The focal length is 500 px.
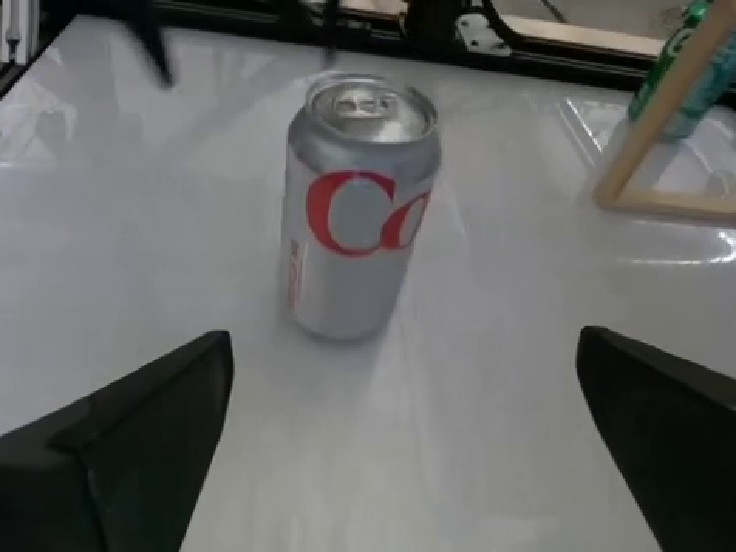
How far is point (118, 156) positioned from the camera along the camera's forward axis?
0.35 m

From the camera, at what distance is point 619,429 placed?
0.10 meters

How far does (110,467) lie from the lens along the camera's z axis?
6.3 cm

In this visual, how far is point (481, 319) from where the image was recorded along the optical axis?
0.30 meters

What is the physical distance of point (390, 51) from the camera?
1.713ft

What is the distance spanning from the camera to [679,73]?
0.33 meters

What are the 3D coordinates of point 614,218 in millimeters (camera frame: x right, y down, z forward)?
(192, -45, 394)

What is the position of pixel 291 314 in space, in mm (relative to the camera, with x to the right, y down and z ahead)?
(-43, 22, 280)

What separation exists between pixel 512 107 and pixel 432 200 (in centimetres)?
18.8

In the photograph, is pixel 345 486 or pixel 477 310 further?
pixel 477 310

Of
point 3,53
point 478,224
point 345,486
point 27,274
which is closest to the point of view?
point 345,486

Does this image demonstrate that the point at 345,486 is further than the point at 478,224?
No

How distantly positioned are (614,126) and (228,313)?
1.409 feet

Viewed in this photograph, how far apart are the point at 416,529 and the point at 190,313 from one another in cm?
15.6

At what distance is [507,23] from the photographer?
0.61 metres

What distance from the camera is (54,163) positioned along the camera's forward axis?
1.086 feet

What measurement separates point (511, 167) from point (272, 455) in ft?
1.00

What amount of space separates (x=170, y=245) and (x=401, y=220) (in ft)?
0.51

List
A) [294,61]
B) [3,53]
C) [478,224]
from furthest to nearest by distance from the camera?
[294,61] → [3,53] → [478,224]

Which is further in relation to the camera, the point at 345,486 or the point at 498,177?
the point at 498,177

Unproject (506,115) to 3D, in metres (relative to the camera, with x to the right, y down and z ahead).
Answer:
(0.132, -0.153, 0.481)

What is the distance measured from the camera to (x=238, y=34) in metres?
0.50

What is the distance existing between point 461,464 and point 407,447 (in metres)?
0.03
